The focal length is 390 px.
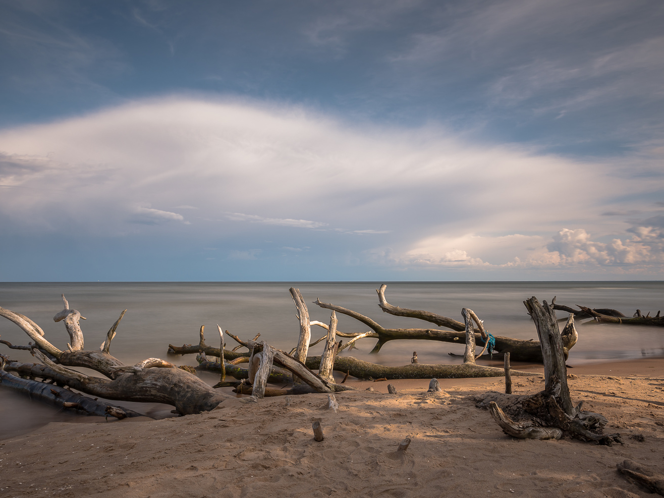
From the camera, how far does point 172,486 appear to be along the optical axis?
12.4ft

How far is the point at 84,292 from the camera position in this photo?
75770 mm

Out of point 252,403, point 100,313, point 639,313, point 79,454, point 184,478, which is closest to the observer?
point 184,478

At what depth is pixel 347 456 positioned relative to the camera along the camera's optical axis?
4.44m

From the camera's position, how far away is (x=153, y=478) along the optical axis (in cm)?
392

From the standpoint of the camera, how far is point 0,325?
855 inches

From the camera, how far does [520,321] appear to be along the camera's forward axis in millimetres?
25174

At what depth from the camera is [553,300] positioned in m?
9.28

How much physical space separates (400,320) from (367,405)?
21.3m

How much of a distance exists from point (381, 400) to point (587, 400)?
3.33 metres

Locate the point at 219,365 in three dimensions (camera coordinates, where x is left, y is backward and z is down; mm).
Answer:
(3285, -11232, 3384)

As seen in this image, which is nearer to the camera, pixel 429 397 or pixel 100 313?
pixel 429 397

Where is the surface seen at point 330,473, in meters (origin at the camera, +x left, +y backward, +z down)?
(0.03, -4.08, 2.34)

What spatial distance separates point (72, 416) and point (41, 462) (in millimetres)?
3239

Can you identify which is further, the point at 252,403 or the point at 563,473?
the point at 252,403

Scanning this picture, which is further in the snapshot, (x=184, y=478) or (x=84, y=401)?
(x=84, y=401)

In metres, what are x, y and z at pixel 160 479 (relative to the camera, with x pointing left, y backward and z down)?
(1.75, -3.91, 2.35)

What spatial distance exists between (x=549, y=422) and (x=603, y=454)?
76cm

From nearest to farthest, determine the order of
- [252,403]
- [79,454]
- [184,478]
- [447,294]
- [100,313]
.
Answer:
1. [184,478]
2. [79,454]
3. [252,403]
4. [100,313]
5. [447,294]

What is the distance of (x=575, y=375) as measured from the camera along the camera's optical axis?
31.1 ft

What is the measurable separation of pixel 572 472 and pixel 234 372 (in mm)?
8370

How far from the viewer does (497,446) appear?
465cm

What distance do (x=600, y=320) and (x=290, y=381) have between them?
2083 centimetres
